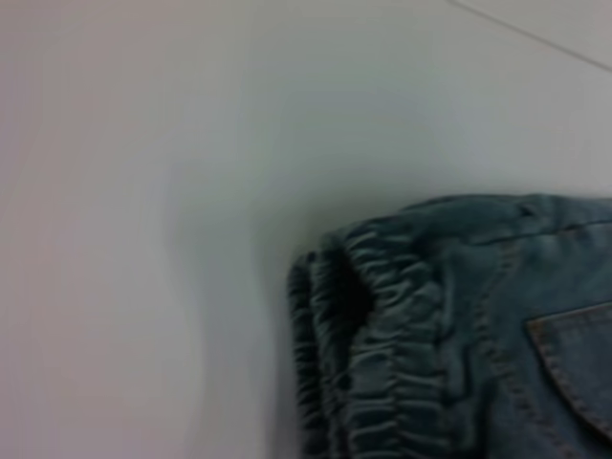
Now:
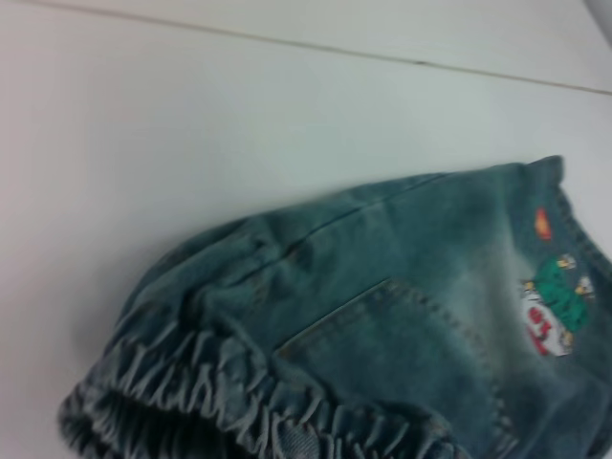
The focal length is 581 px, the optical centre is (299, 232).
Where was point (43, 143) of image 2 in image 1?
[363, 86]
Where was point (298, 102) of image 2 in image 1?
[568, 109]
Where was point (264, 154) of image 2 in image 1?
[533, 147]
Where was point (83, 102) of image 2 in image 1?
[396, 61]
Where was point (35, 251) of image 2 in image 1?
[346, 172]
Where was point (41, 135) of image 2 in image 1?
[362, 79]
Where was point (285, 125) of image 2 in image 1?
[554, 127]
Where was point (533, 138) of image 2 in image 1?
out of view
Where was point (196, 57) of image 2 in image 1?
[488, 46]
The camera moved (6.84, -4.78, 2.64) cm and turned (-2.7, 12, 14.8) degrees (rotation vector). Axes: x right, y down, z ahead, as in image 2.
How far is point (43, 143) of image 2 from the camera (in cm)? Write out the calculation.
Match in image 1: (363, 86)
Lens distortion: small
With the camera's turn undone = (363, 86) rotated by (2.7, -12, -14.8) degrees = (198, 60)
Shift in x = 198 - 43 = 155 px
Pixels from centre = 198 - 299 = -101 px
Depth = (focal length * move right - pixels from centre * move ahead) / shift = (581 * 6.84 - (-101) * 2.64) / 155 = (3974.04 - (-266.64)) / 155 = 4240.68 / 155 = 27.4 cm
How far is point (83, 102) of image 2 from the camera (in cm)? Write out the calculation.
Match in image 1: (396, 61)
Lens distortion: small
With the camera's turn undone = (396, 61) rotated by (2.7, -12, -14.8) degrees = (224, 28)
Shift in x = 224 - 83 = 141 px
Pixels from centre = 224 - 299 = -75 px
Depth = (focal length * move right - pixels from centre * move ahead) / shift = (581 * 6.84 - (-75) * 2.64) / 141 = (3974.04 - (-198)) / 141 = 4172.04 / 141 = 29.6 cm
